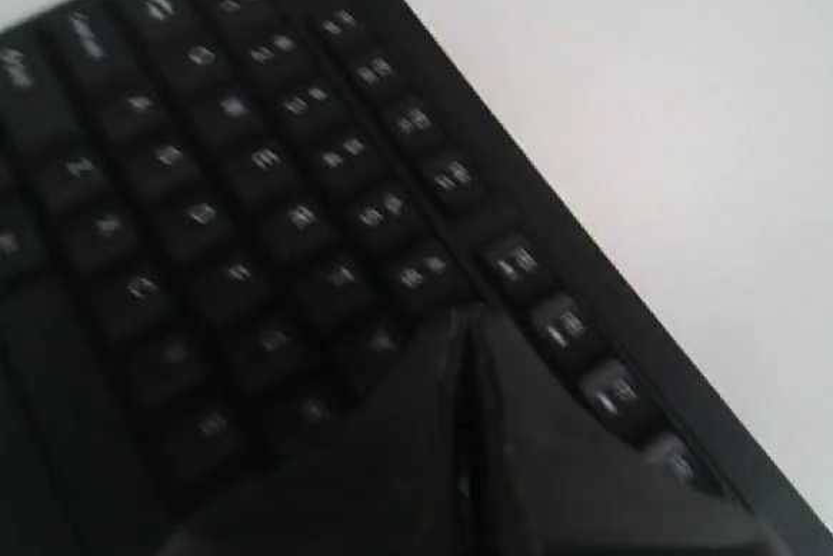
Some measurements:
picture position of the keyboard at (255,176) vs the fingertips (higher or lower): higher
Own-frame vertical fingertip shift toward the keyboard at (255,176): up
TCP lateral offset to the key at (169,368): left by 6 centimetres
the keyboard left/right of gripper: left
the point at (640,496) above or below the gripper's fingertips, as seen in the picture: below
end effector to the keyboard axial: 6 centimetres
